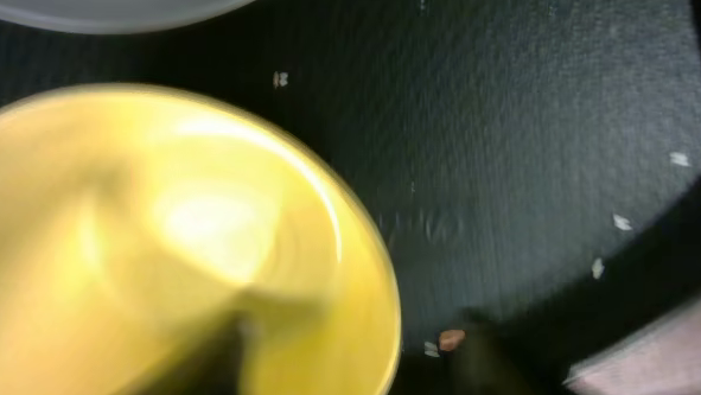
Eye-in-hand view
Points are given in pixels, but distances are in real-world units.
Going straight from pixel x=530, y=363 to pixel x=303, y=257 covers 0.105 m.
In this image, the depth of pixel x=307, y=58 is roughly 0.123 m.
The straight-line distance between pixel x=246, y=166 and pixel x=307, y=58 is 0.041 m.
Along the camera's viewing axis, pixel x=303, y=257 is 0.148 m out.
